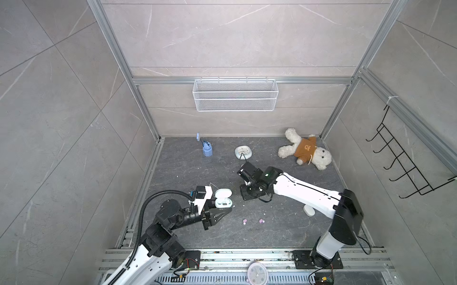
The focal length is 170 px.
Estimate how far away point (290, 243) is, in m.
0.799
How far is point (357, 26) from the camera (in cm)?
76.8
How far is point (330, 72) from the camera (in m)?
0.922
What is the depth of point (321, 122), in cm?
118.2
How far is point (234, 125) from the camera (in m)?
1.194
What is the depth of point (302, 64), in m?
0.884
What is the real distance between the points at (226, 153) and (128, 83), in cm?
67.8
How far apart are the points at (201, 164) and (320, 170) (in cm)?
72.4
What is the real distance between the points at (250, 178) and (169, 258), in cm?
41.4
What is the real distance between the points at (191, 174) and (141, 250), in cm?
55.8
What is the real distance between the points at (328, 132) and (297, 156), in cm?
34.2
